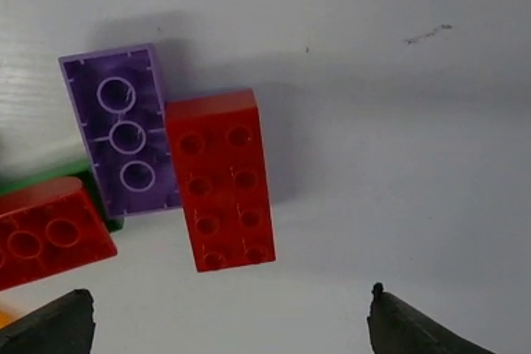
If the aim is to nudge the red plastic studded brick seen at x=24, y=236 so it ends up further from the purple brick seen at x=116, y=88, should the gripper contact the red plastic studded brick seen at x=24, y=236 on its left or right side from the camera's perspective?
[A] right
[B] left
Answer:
[A]
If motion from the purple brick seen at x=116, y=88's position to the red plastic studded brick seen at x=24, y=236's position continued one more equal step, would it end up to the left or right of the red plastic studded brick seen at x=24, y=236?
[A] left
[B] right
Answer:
[A]
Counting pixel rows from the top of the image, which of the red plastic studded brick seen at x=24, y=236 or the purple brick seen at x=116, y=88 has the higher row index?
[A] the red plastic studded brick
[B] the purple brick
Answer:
[A]
